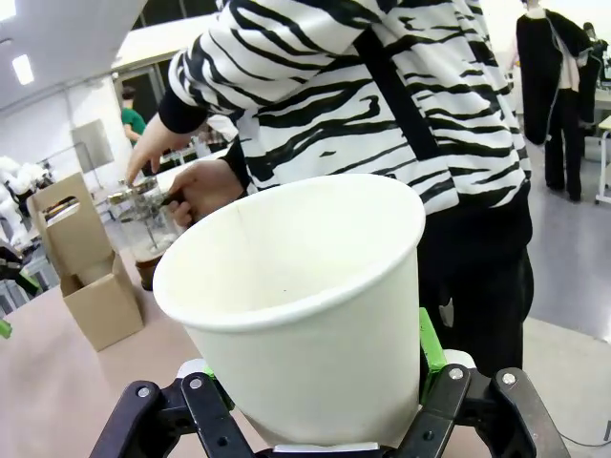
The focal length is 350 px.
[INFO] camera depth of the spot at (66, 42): 2.9 metres
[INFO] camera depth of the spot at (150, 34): 5.1 metres
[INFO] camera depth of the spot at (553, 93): 1.9 metres
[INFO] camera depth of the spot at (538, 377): 1.0 metres
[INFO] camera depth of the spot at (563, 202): 2.1 metres
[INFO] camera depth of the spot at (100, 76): 5.0 metres
